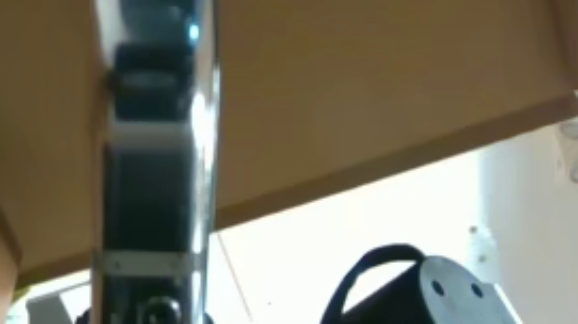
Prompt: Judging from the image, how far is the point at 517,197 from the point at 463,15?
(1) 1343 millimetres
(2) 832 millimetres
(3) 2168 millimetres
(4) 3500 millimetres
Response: (3)

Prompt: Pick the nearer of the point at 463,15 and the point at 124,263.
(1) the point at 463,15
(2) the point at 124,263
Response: (2)

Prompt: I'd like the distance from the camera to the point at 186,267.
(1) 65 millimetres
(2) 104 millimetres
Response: (1)

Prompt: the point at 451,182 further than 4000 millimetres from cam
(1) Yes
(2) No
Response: (2)

